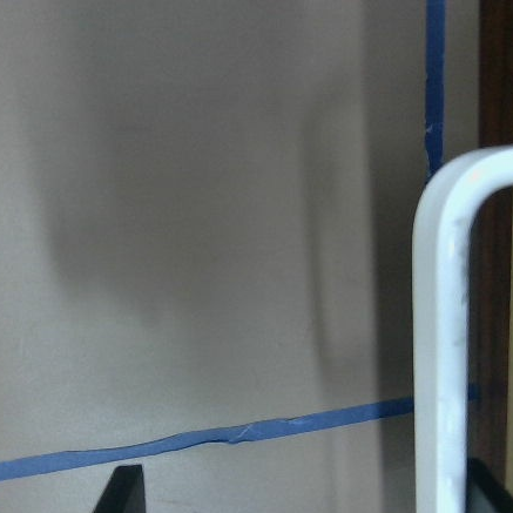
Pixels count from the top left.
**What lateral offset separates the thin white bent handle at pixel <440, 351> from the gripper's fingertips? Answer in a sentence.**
Measured left/right from the fingertips, the thin white bent handle at pixel <440, 351> sits 4 centimeters to the right.

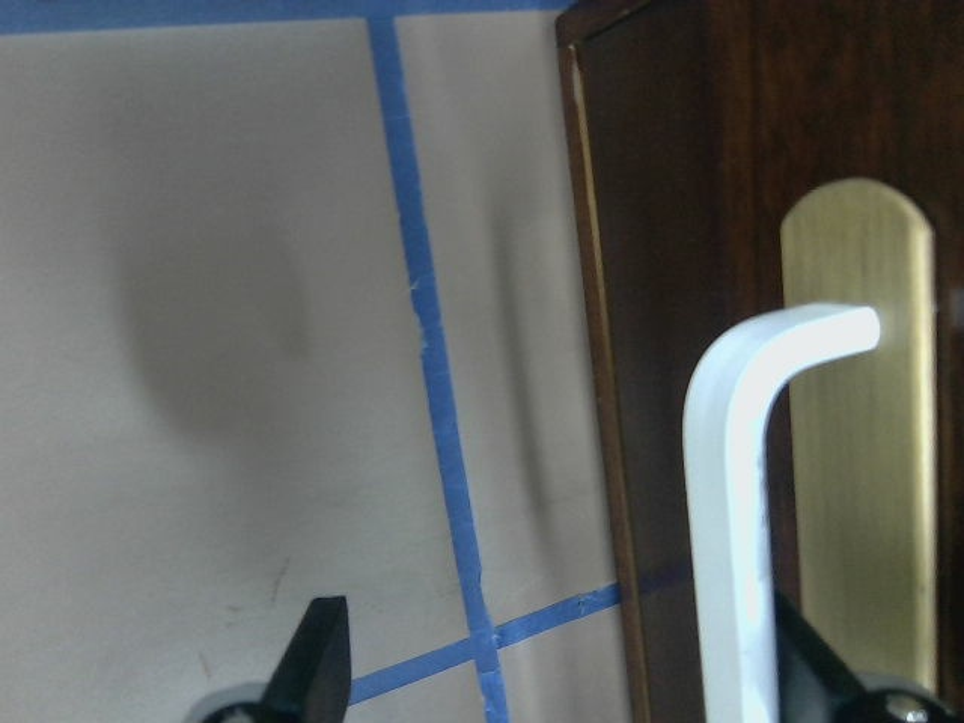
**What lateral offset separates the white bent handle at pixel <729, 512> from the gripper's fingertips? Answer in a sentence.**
Measured left/right from the fingertips, the white bent handle at pixel <729, 512> sits 3 centimeters to the right.

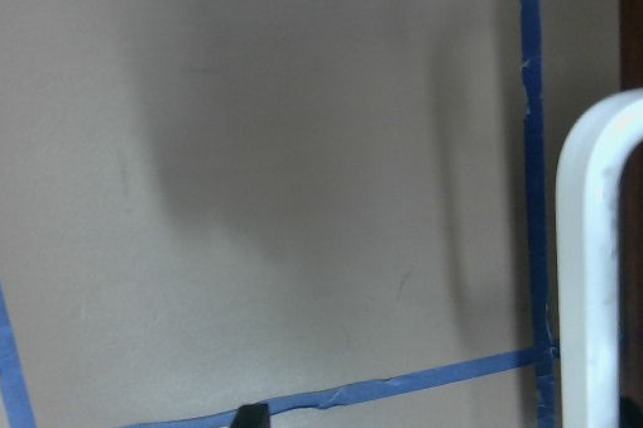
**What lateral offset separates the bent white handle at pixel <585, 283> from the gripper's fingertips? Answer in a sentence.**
Measured left/right from the fingertips, the bent white handle at pixel <585, 283> sits 4 centimeters to the right.

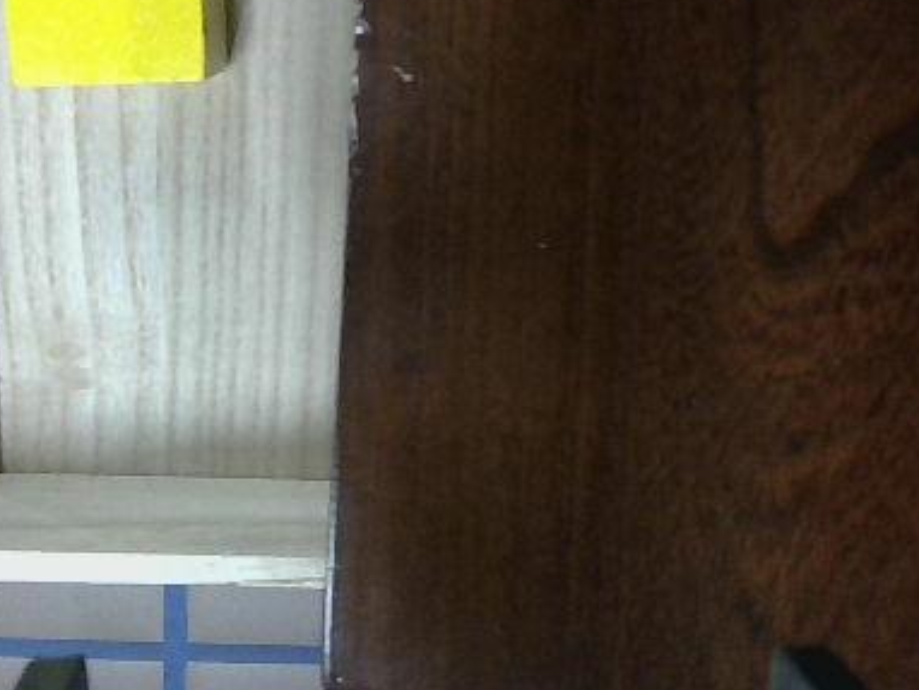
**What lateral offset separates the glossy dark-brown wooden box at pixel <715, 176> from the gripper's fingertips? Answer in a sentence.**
Measured left/right from the fingertips, the glossy dark-brown wooden box at pixel <715, 176> sits 7 centimeters to the right.

